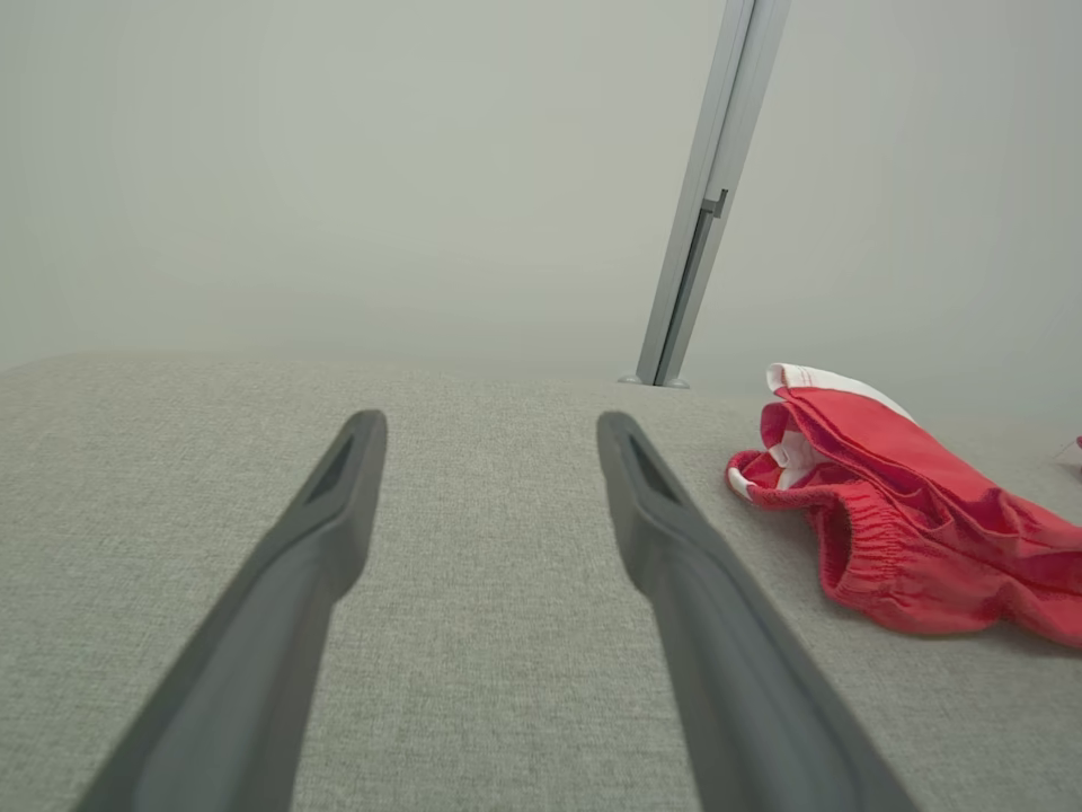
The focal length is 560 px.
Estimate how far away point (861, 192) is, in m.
0.677
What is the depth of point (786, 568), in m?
0.275
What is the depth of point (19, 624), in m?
0.210
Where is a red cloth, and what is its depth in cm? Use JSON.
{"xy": [947, 556], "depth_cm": 22.5}
